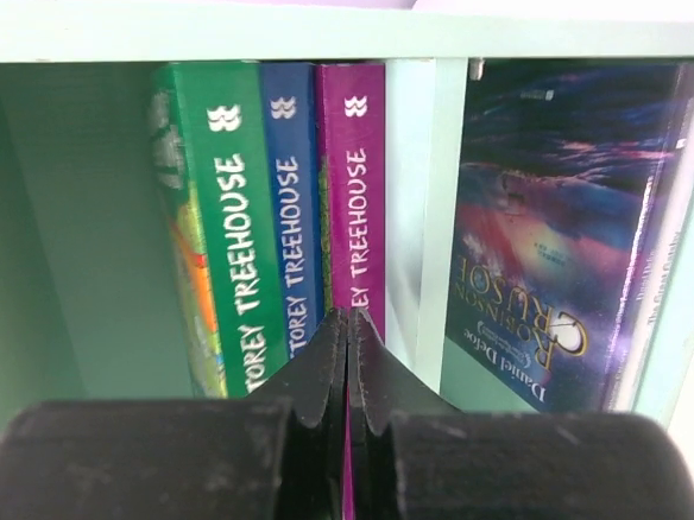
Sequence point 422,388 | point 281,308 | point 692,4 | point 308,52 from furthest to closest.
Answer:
point 692,4 > point 281,308 > point 308,52 > point 422,388

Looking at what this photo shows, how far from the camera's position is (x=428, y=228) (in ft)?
0.496

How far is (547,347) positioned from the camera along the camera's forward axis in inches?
11.43

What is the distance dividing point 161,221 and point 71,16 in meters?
0.233

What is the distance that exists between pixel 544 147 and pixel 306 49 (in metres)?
0.195

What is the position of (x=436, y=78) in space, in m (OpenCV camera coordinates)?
(0.026, -0.052, 0.133)

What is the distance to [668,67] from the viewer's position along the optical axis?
200 millimetres

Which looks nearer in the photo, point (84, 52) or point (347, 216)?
point (84, 52)

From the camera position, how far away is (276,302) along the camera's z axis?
159mm

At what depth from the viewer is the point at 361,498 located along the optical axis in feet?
0.208

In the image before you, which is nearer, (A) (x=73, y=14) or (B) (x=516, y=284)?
(A) (x=73, y=14)

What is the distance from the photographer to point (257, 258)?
0.148 metres

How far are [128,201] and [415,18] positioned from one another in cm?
24.1

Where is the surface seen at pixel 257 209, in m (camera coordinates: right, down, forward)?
(-0.028, -0.016, 0.143)

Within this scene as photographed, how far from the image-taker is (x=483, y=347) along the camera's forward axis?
1.149ft

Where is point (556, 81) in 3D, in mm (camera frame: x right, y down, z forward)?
(114, -97, 249)

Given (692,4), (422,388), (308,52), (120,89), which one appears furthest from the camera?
(120,89)

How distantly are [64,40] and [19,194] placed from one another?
8.63 inches

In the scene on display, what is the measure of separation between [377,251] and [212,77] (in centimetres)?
8.2

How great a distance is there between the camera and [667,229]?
22.9 centimetres

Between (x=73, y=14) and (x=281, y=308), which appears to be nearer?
(x=73, y=14)

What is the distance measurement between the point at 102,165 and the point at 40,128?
1.47 inches

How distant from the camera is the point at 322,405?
7.2 centimetres
